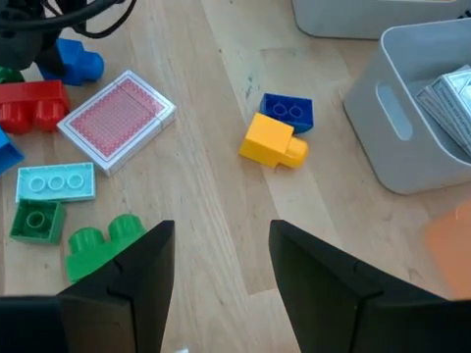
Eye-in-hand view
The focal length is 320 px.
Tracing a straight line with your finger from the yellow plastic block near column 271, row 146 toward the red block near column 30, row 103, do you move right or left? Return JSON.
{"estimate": "left"}
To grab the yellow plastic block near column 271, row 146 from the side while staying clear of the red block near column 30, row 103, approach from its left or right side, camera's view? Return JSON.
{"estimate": "right"}
